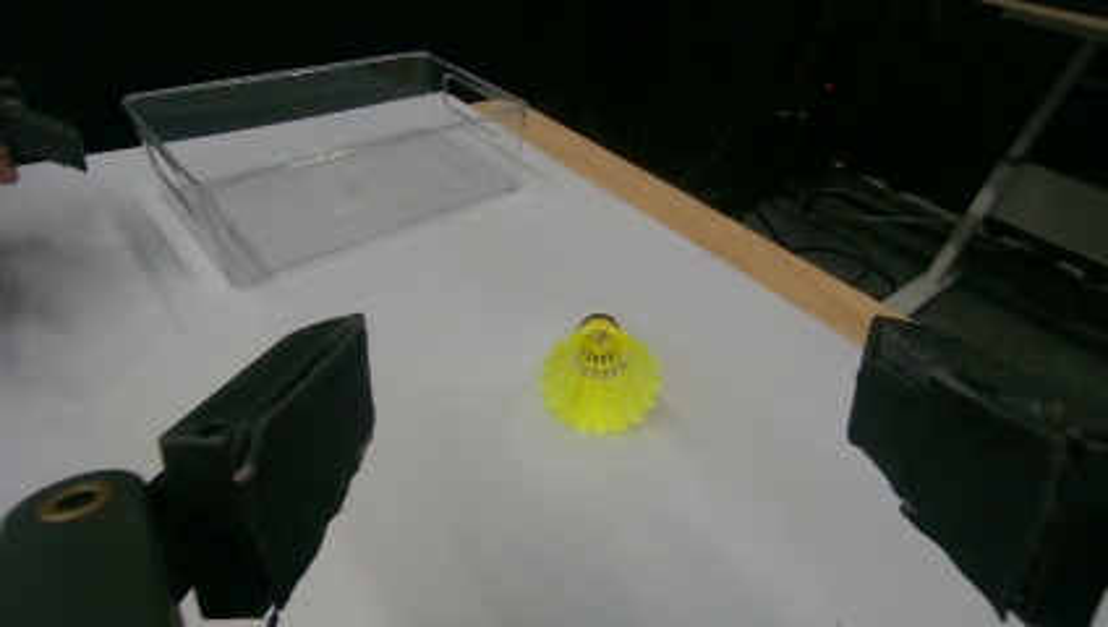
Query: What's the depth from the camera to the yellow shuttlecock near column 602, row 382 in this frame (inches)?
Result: Approx. 12.7 in
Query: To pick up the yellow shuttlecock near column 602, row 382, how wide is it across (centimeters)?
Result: Approx. 6.1 cm
